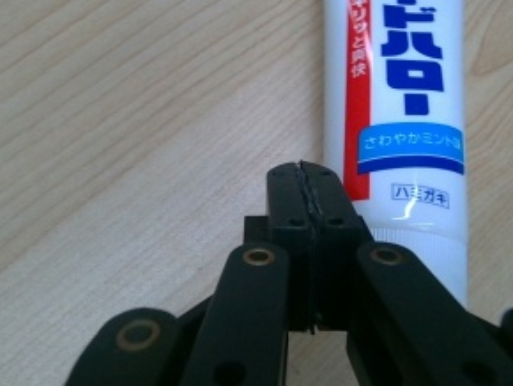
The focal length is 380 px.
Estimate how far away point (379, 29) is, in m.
0.12
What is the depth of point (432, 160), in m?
0.11
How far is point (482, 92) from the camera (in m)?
0.15
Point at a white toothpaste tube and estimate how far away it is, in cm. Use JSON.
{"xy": [395, 151], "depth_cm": 11.3}
